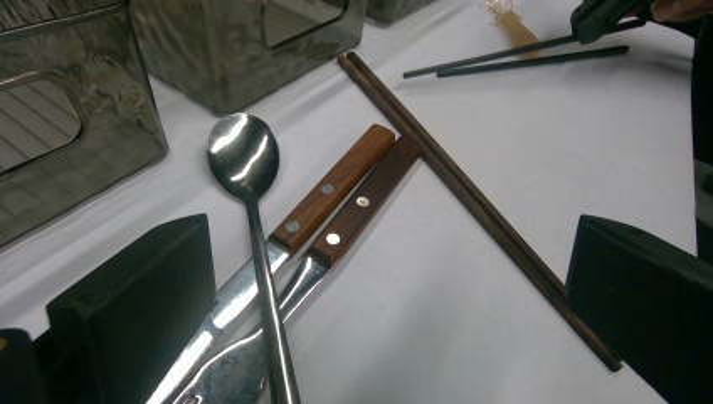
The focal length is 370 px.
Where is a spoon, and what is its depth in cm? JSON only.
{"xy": [244, 152], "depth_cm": 18.6}
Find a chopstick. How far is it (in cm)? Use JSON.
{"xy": [530, 265], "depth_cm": 17.4}
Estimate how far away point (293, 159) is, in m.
0.203
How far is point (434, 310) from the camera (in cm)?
15.4
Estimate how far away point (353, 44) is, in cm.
29.3
